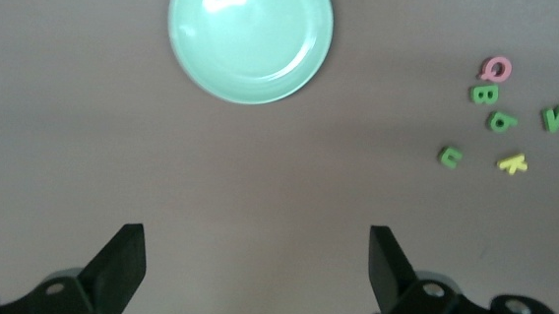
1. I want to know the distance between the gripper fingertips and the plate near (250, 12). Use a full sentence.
The plate near (250, 12) lies roughly 37.0 cm from the fingertips.
